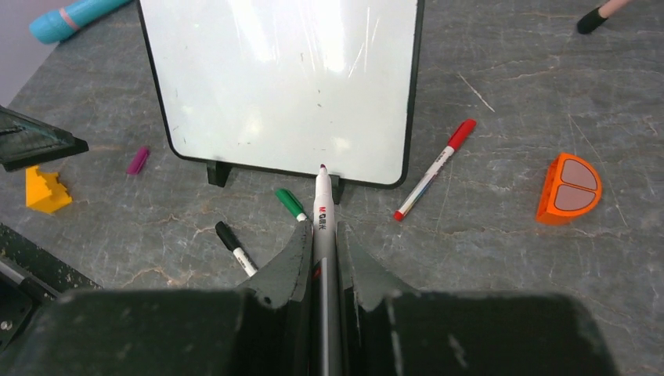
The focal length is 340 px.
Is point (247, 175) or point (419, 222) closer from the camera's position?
point (419, 222)

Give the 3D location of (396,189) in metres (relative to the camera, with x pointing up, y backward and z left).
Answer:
(-0.001, -0.373, -0.073)

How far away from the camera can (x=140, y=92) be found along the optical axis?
1.720 ft

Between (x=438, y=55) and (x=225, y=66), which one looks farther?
(x=438, y=55)

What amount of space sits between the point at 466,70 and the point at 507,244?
0.214 meters

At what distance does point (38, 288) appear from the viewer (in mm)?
430

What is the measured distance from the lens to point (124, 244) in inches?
16.72

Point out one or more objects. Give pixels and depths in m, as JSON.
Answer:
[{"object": "whiteboard", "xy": [290, 78], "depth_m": 0.334}]

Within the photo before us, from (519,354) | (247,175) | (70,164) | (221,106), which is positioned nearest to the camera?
(519,354)

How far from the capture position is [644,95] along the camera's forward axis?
1.155 feet

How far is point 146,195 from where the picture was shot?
446 mm

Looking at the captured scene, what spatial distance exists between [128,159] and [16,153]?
7.44 inches

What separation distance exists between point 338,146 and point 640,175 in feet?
0.968

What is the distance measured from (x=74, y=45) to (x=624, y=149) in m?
0.840

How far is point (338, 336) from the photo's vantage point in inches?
3.62

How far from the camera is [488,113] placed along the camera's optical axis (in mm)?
383

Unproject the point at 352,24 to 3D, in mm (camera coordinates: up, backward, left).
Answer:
(144, -294, -19)

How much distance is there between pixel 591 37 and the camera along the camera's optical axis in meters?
0.390
